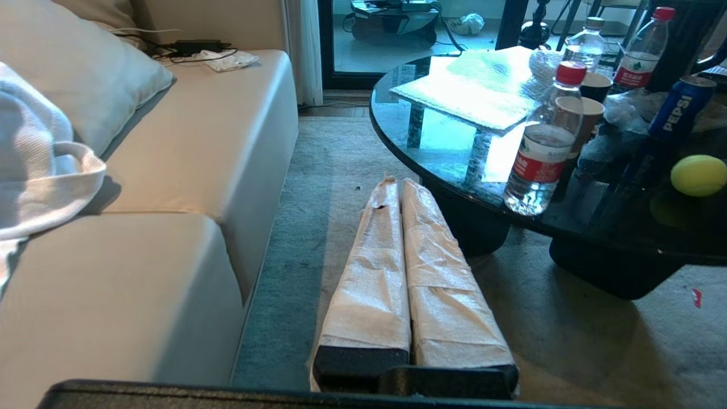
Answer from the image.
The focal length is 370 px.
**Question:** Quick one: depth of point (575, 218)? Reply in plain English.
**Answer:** Point (575, 218) lies at roughly 54.7 centimetres from the camera.

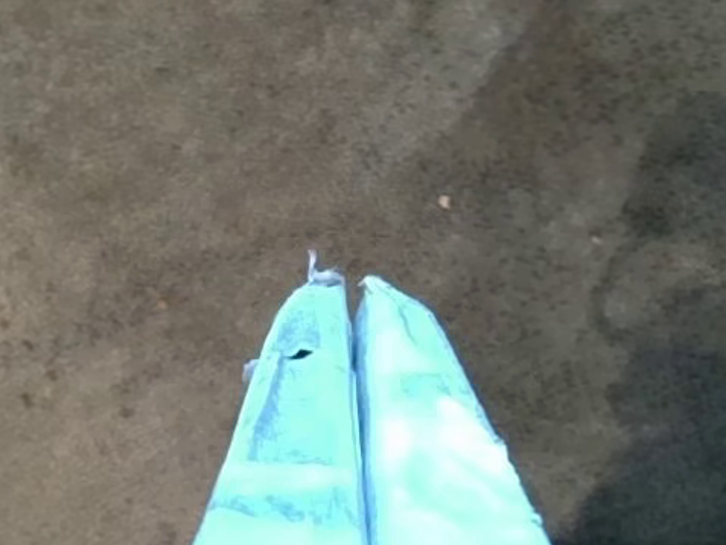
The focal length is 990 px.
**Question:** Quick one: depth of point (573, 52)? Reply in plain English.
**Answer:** Point (573, 52) lies at roughly 51.5 centimetres from the camera.

